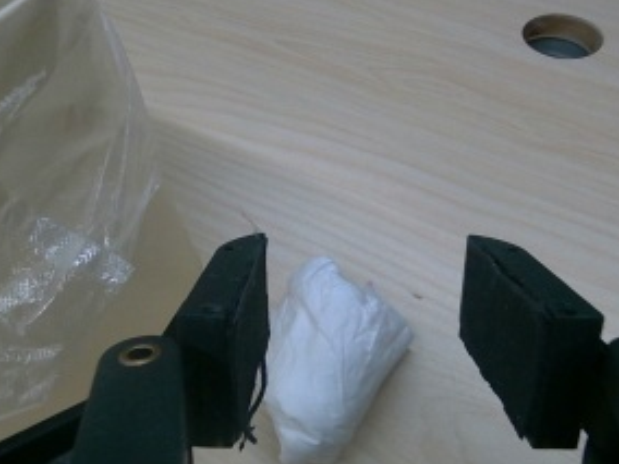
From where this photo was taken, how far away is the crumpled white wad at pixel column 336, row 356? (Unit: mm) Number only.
162
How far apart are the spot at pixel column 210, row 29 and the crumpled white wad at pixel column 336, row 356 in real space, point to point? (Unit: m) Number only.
0.276
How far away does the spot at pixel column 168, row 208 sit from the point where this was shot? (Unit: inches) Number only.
7.3
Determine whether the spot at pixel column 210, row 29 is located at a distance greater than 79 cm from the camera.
no
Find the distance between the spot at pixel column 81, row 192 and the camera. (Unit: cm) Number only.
13.1
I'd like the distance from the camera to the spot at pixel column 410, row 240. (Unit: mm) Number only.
228
